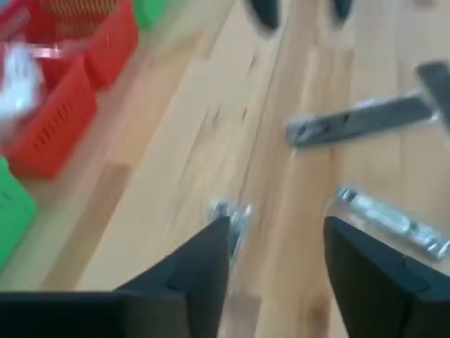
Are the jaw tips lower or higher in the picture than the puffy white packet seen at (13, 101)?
lower
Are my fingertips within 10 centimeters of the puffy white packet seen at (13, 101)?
no
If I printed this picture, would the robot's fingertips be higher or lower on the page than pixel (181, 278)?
higher
